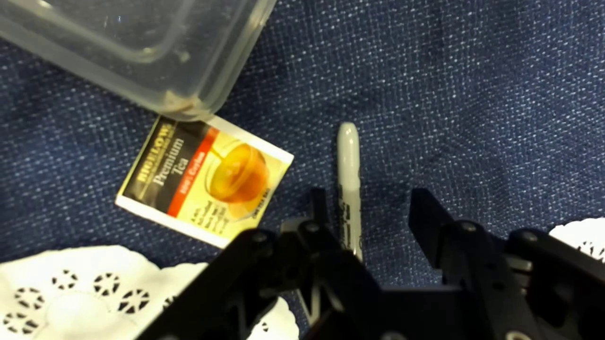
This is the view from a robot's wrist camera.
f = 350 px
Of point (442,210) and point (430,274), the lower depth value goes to point (442,210).
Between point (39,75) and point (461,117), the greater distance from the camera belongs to point (461,117).
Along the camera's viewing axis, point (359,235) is 172 millimetres out.
